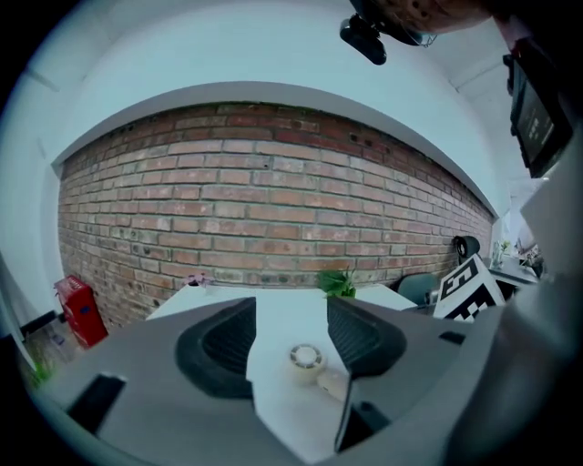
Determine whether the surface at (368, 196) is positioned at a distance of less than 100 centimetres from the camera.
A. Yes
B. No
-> A
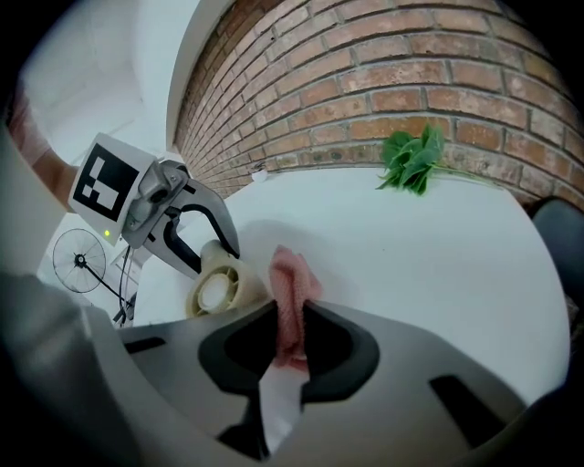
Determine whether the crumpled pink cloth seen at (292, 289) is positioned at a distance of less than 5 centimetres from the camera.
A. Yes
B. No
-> B
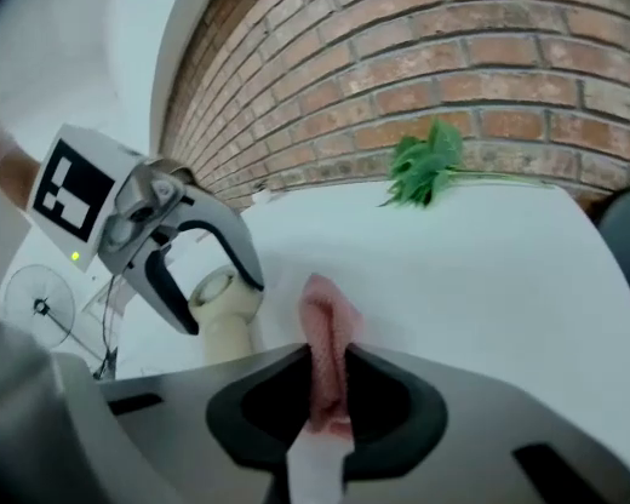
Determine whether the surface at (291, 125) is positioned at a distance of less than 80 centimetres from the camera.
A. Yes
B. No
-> A
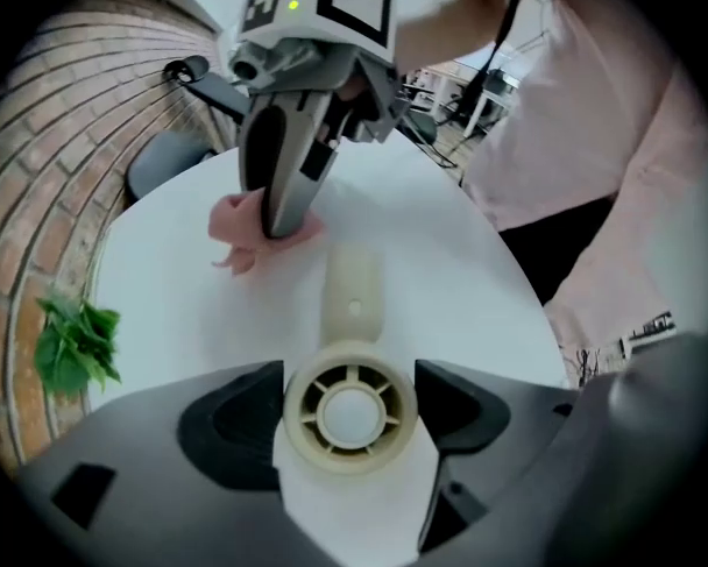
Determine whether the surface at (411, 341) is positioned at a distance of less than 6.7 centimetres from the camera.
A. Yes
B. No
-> B
